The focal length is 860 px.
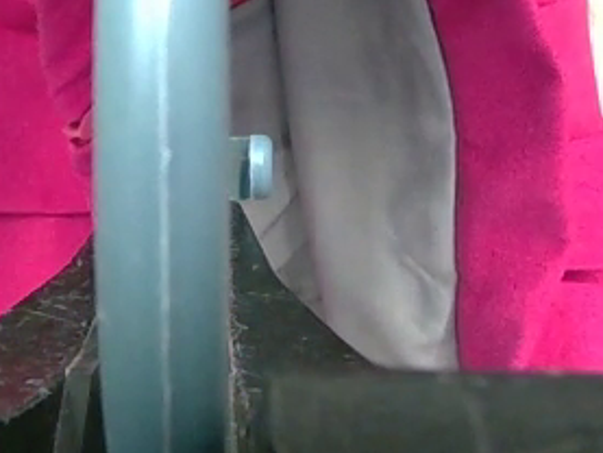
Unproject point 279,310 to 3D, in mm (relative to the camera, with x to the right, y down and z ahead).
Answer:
(-3, 9, 96)

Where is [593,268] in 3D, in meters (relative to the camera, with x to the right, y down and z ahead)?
(0.088, 0.012, 0.273)

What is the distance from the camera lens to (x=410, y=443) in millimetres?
34

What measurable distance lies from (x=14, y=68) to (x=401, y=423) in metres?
0.346

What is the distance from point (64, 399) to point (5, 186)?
300 mm

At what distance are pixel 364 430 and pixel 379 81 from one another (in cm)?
17.5

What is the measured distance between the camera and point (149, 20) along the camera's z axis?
6.0 cm

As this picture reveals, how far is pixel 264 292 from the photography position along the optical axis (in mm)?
102

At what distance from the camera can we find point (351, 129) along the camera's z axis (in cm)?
20.9

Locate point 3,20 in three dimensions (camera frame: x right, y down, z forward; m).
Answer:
(-0.128, -0.088, 0.350)

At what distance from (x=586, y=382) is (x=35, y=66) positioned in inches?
13.58

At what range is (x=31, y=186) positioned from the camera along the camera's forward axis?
0.347 meters

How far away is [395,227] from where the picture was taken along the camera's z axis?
0.214 m

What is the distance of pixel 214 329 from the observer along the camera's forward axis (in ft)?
0.208

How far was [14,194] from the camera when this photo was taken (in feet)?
1.140

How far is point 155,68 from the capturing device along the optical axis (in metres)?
0.059
